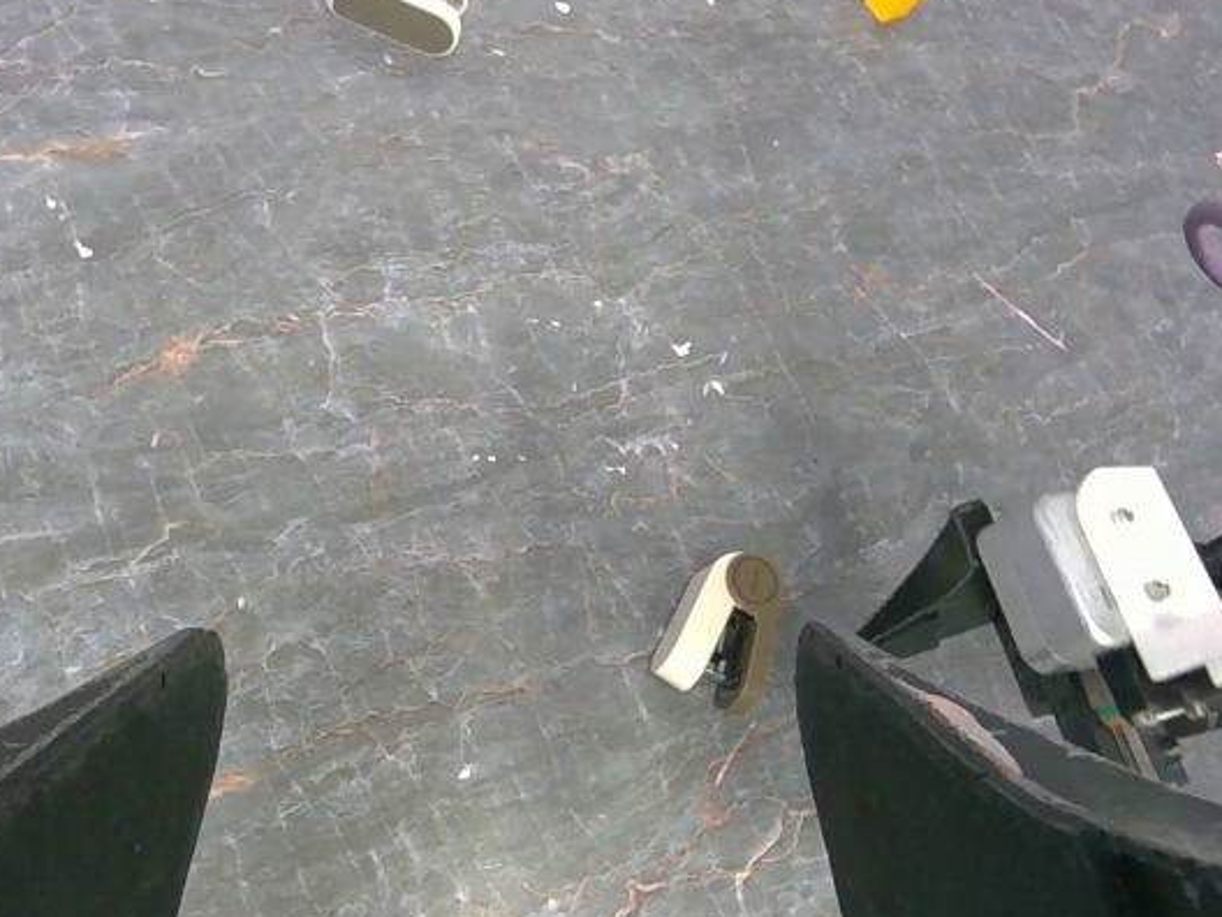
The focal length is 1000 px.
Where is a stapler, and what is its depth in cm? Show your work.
Pixel: (723, 626)
Edges: (707, 674), (761, 556)
Span in the image = sqrt((761 - 707)^2 + (674 - 556)^2) = 130 px
Actual span ≈ 5.5 cm
Depth = focal length * actual span / span in the image = 1000 * 5.5 / 130 = 42.3 cm
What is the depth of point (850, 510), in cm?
48.4
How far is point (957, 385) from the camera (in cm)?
53.4
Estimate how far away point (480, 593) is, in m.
0.408
